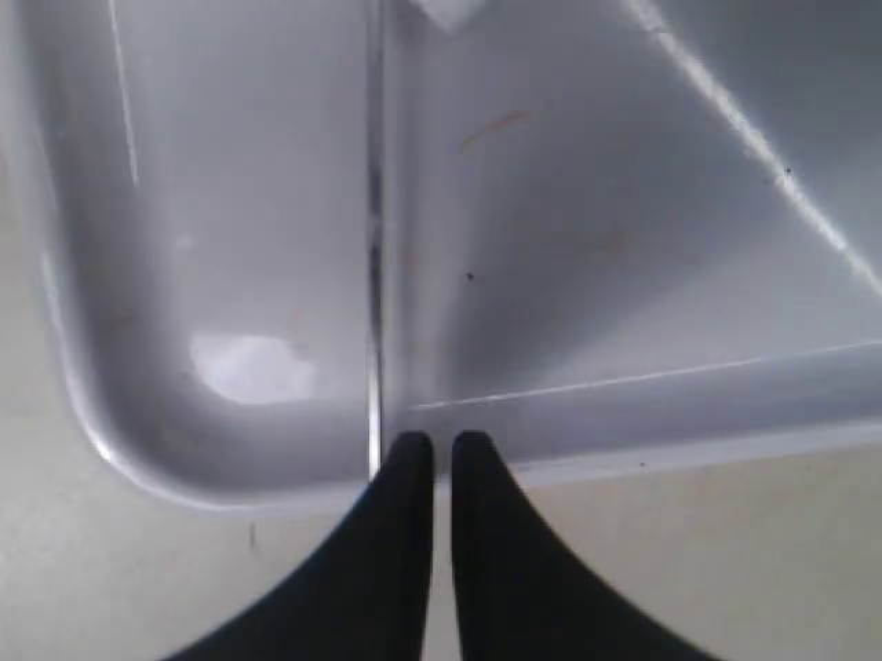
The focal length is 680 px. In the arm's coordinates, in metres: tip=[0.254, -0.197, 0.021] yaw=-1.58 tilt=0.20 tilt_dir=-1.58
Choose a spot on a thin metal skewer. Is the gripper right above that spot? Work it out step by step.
Thin metal skewer: at (378, 391)
Spot straight below the gripper: (427, 422)
Gap right in the image ~ -0.009 m
Gap up in the image ~ 0.008 m
Image right, in the arm's axes = (cos(yaw), sin(yaw)) = (cos(-1.58), sin(-1.58)) = (-0.009, -1.000)
Image up, in the arm's axes = (-sin(yaw), cos(yaw)) = (1.000, -0.009)
Move = gap right * image right + gap up * image up = -0.009 * (-0.009, -1.000) + 0.008 * (1.000, -0.009) = (0.008, 0.009) m
Goal = tip + move = (0.254, -0.197) + (0.008, 0.009) = (0.262, -0.188) m
Distance to move = sqrt(0.008**2 + 0.009**2) = 0.012 m
Lined up (within 0.02 m)? 0.012 < 0.02, so yes
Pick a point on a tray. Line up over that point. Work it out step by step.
Tray: at (631, 282)
Spot straight below the gripper: (427, 422)
Gap right in the image ~ 0.042 m
Gap up in the image ~ 0.027 m
Image right, in the arm's axes = (cos(yaw), sin(yaw)) = (cos(-1.58), sin(-1.58)) = (-0.009, -1.000)
Image up, in the arm's axes = (-sin(yaw), cos(yaw)) = (1.000, -0.009)
Move = gap right * image right + gap up * image up = 0.042 * (-0.009, -1.000) + 0.027 * (1.000, -0.009) = (0.027, -0.042) m
Goal = tip + move = (0.254, -0.197) + (0.027, -0.042) = (0.281, -0.239) m
Distance to move = sqrt(0.027**2 + (-0.042)**2) = 0.050 m
Lined up to begin with (within 0.02 m)? 0.050 >= 0.02, so no
